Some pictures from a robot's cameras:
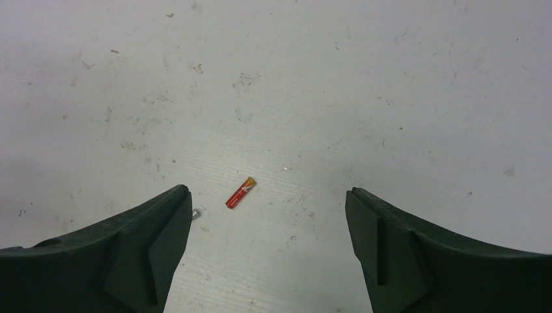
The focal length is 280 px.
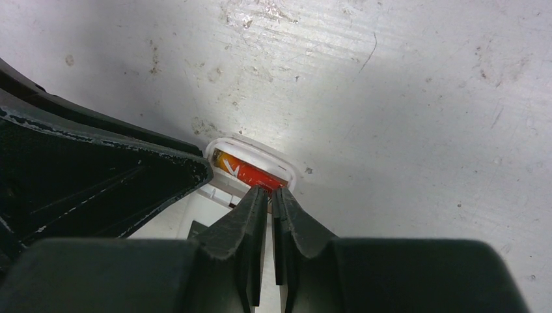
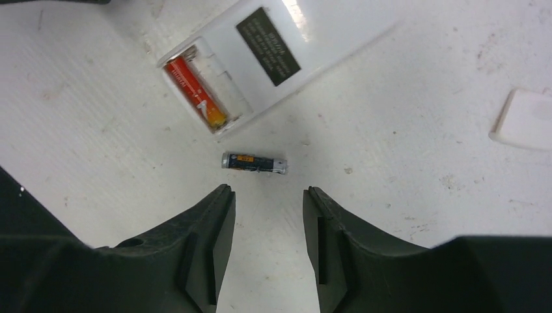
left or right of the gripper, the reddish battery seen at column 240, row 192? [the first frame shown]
The reddish battery seen at column 240, row 192 lies to the gripper's left.
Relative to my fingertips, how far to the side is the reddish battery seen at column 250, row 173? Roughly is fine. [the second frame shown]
Relative to the jaws, the side-to-side position of the reddish battery seen at column 250, row 173 is 10 millimeters to the left.
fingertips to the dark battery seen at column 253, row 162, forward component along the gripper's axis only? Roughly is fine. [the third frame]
The forward distance from the fingertips along the tool axis to the dark battery seen at column 253, row 162 is 31 millimeters.
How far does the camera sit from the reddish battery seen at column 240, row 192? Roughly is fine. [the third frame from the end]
The range from the camera to the reddish battery seen at column 240, row 192 is 328 millimeters.
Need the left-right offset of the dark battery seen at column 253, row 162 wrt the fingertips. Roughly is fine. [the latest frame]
Measured sideways from the fingers, the position of the dark battery seen at column 253, row 162 is 9 millimeters to the left.
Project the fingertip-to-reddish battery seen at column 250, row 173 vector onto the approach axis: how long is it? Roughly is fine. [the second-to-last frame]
Depth-wise, along the approach, the reddish battery seen at column 250, row 173 lies in front of the fingers by 13 millimeters.
